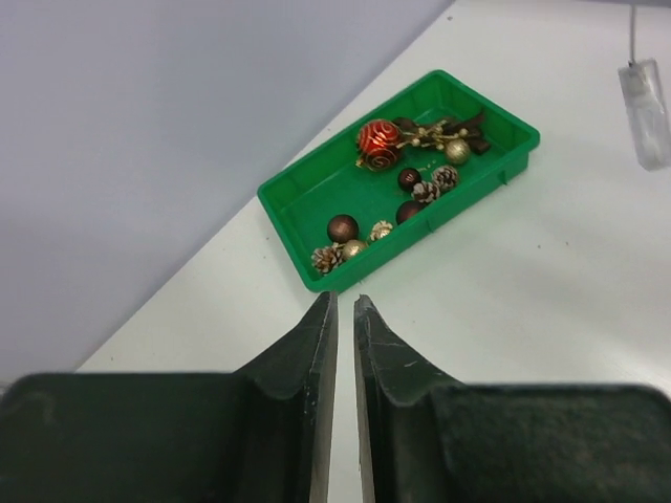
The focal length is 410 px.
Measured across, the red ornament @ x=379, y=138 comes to 6.1 centimeters.
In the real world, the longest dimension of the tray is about 36.9 centimeters.
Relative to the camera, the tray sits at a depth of 71.7 centimeters.
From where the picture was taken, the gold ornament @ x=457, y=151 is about 61.2 centimeters away.
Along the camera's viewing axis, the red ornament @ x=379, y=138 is 63.5 centimeters out.
